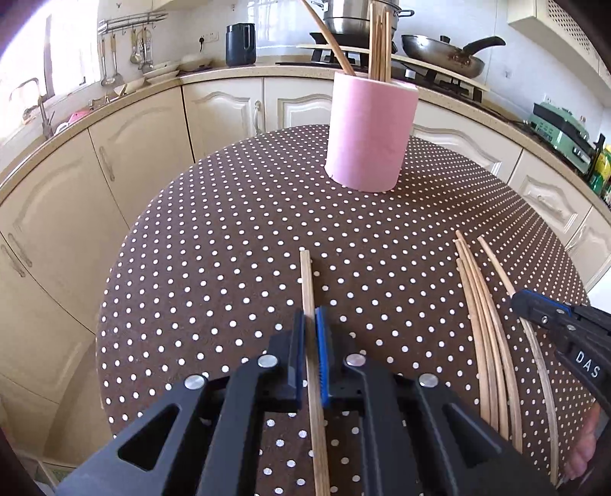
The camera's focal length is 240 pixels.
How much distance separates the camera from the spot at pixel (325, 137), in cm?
31.0 cm
